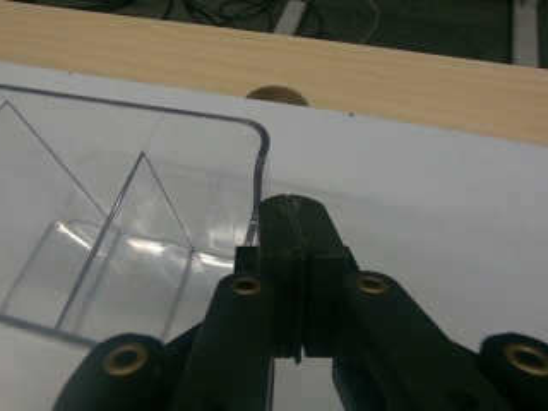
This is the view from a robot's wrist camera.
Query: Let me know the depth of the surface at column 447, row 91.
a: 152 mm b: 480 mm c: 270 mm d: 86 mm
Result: c
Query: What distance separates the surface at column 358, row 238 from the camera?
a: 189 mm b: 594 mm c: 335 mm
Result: a
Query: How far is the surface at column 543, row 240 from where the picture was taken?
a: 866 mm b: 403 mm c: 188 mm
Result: c
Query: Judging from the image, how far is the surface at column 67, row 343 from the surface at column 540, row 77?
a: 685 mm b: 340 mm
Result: b
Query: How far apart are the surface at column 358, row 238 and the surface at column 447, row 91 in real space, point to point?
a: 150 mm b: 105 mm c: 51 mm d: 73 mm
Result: a
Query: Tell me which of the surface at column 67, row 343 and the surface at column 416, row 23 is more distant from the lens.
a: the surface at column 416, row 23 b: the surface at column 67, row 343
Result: a
